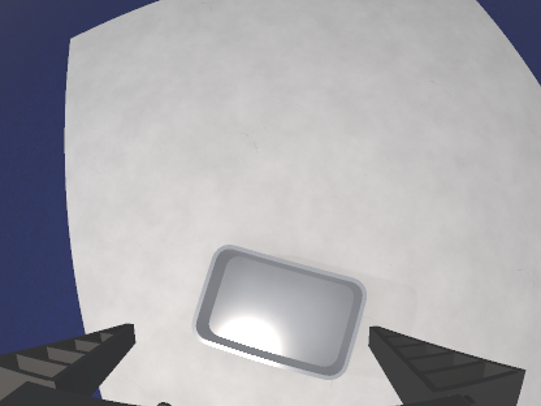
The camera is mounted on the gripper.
Please report the distance between the lens and the bin at 280,312. Measure in centimetres. Round it.
Answer:
The camera is 44 cm from the bin at 280,312.
Can you tell if the spot at 389,262 is more than 60 cm away from the camera?
Answer:
no
Compare the spot at 249,52 with the spot at 531,340: which one is closer to the camera?
Answer:
The spot at 531,340, it seems.
What's the camera's distance to the spot at 461,234 in centimetres? Round it.
Answer:
It's roughly 45 cm from the lens.
Camera-to-spot at 238,267 range in centimetres? Round it.
Answer:
46 cm from the camera.
Range to the spot at 422,228 in centimetres? Round it.
Answer:
Approximately 46 cm.
